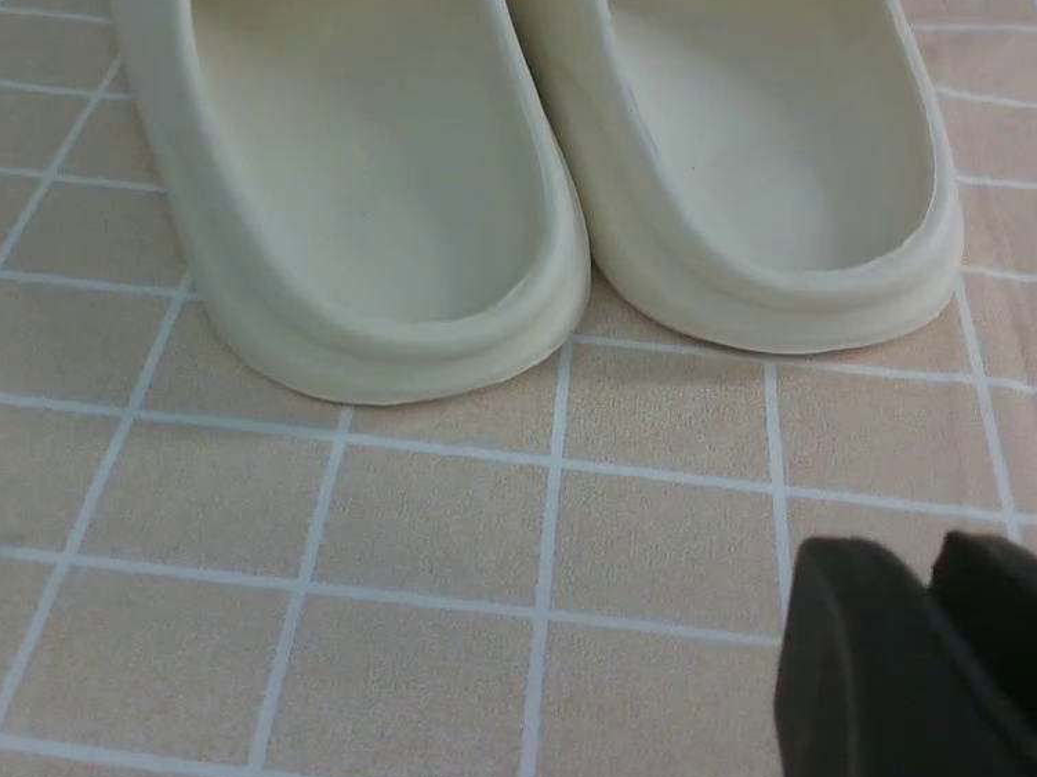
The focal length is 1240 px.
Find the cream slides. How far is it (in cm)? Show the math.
Location: (522, 94)
Edge pixels: (147, 128), (906, 34)
Apparent span = √((906 - 147)² + (128 - 34)²) = 765 px
Real span ≈ 19.9 cm
Depth = focal length × real span / apparent span = 1240 × 19.9 / 765 = 32.3 cm
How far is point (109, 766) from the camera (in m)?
0.226
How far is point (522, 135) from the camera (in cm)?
30.4
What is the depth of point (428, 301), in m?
0.284
